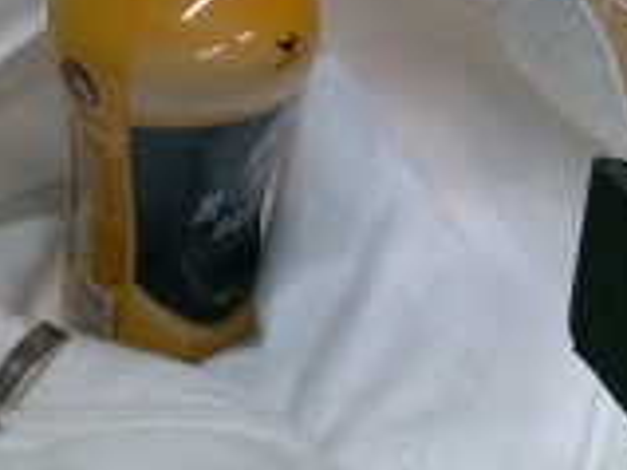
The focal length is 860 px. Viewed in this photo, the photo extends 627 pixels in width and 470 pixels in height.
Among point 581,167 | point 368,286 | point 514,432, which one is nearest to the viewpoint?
point 368,286

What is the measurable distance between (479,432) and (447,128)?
0.101m

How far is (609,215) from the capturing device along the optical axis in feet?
0.318

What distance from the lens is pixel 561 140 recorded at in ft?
0.981

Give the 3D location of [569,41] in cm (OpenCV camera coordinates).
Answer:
(7.6, -5.9, 27.0)

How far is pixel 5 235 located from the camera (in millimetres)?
257

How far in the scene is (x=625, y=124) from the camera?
27.7 centimetres

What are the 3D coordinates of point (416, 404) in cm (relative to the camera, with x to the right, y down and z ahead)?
(2.7, 4.6, 24.8)

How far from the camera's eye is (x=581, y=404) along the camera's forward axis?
0.924 feet

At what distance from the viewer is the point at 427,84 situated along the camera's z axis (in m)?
0.304

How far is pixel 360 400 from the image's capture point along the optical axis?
9.43 inches

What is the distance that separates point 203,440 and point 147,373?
27 millimetres

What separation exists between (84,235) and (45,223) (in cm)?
5.0

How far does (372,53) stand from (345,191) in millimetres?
74

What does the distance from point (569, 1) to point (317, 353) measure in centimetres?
12.7

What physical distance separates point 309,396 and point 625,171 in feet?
0.463

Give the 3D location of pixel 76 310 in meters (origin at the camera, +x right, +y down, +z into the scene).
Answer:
(-0.068, 0.022, 0.242)

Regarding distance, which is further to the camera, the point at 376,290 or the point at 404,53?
the point at 404,53

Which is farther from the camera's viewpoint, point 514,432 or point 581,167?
point 581,167

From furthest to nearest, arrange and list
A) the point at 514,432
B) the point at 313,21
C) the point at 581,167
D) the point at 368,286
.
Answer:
the point at 581,167
the point at 514,432
the point at 368,286
the point at 313,21

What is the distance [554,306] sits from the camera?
0.944ft

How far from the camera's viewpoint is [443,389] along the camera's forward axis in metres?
0.253

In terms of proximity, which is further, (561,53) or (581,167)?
(581,167)
